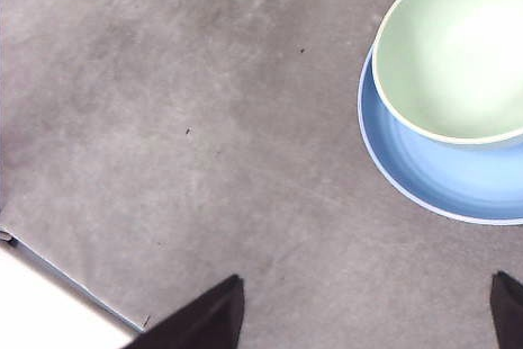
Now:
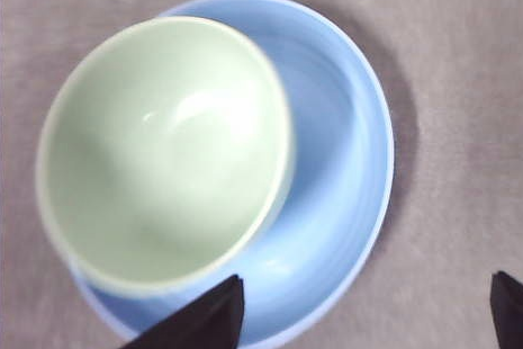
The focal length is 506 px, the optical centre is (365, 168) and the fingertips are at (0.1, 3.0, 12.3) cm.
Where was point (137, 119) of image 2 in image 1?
[441, 28]
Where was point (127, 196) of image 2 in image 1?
[416, 82]
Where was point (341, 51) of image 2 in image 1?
out of view
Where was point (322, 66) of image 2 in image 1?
out of view
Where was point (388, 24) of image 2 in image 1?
out of view
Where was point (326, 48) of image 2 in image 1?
out of view
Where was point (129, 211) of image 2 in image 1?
[416, 93]
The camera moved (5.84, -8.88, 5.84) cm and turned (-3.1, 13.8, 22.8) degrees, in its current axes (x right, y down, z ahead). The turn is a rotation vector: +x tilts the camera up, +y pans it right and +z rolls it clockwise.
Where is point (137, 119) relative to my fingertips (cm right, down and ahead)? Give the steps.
In image 1: (441, 28)
Lens distortion: small
With the camera's turn undone = (441, 28) rotated by (3.1, -13.8, -22.8) degrees = (255, 3)
Shift in x = 255 - 137 = 118 px
Pixels from centre = 255 - 365 = -110 px
Depth = (focal length * move right - pixels from centre * move ahead) / shift = (506 * 5.84 - (-110) * 5.84) / 118 = (2955.04 - (-642.4)) / 118 = 3597.44 / 118 = 30.5 cm
Right of the camera ≈ -13.6 cm
Down from the camera ≈ -2.9 cm
From the fingertips = (right, down, depth) - fingertips = (-13.6, -2.9, 30.5) - (0.1, 3.0, 12.3) = (-13.7, -5.9, 18.2) cm
If I closed now, would that point be between the fingertips? no
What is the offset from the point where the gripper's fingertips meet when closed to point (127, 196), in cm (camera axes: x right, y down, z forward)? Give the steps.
In image 1: (416, 82)
Lens distortion: small
With the camera's turn undone = (416, 82) rotated by (3.1, -13.8, -22.8) degrees = (253, 64)
Shift in y = 64 - 196 = -132 px
Pixels from centre = 64 - 168 = -104 px
Depth = (focal length * move down - pixels from centre * move ahead) / shift = (506 * (-8.88) - (-104) * 5.84) / (-132) = (-4493.28 - (-607.36)) / (-132) = -3885.92 / (-132) = 29.4 cm
Right of the camera = (x - centre x) * depth / focal length = (127 - 365) * 29.4 / 506 = -13.8 cm
Down from the camera = (y - centre y) * depth / focal length = (196 - 168) * 29.4 / 506 = 1.6 cm
From the fingertips = (right, down, depth) - fingertips = (-13.8, 1.6, 29.4) - (0.1, 3.0, 12.3) = (-13.9, -1.4, 17.1) cm
If I closed now, would that point be between the fingertips? no
